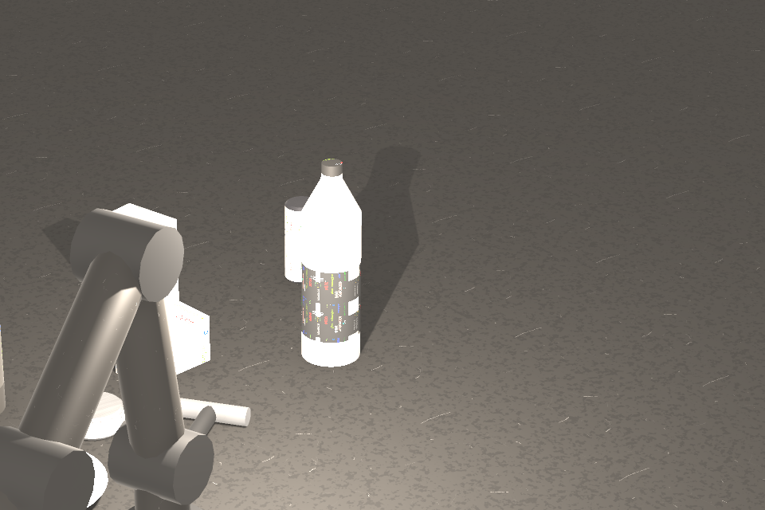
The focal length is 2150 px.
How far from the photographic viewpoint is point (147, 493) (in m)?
2.683

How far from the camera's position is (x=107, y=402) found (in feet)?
9.896

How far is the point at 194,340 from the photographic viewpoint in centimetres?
316.8

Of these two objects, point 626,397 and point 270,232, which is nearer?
point 626,397

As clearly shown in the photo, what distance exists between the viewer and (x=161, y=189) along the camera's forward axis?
3.774 meters

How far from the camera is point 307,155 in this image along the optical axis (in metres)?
3.921

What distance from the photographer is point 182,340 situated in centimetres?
314.8

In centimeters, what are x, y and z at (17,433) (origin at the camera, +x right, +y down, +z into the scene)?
(-39.0, 19.1, 229.2)

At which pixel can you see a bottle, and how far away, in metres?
[331, 271], 3.125 metres

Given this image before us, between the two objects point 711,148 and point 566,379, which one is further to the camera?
point 711,148

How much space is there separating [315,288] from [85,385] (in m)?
0.828

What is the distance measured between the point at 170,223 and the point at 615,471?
0.771 meters

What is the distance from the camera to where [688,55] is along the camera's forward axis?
4434 mm

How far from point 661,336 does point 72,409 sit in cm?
123.8

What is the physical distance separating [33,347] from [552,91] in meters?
1.399

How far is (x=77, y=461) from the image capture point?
227.5 cm

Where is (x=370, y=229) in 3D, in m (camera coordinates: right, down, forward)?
(-0.021, -0.044, 3.637)

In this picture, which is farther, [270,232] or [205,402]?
[270,232]
